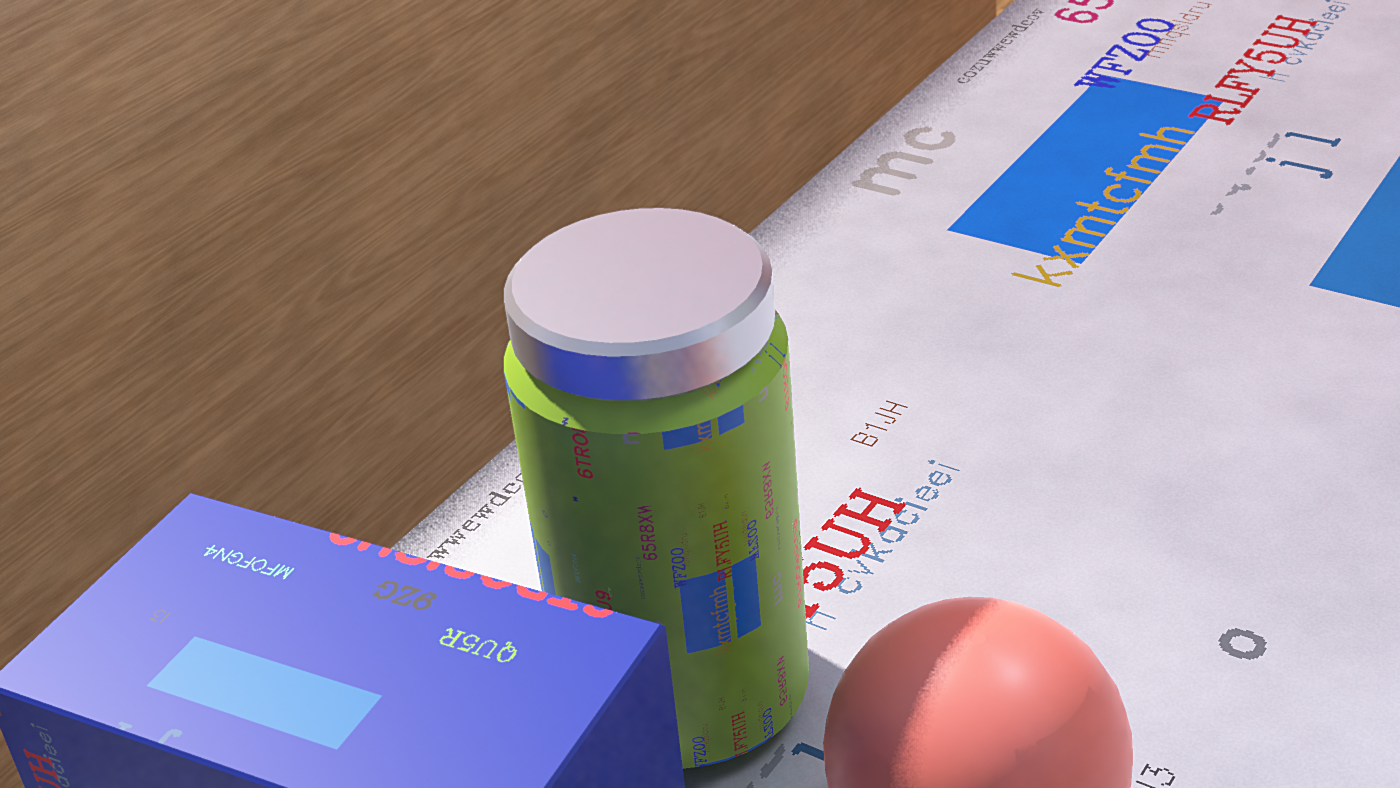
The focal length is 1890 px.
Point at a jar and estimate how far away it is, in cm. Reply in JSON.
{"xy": [667, 455], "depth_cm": 39.8}
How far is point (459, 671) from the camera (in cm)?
37.3
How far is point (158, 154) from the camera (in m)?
0.723
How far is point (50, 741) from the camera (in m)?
0.381
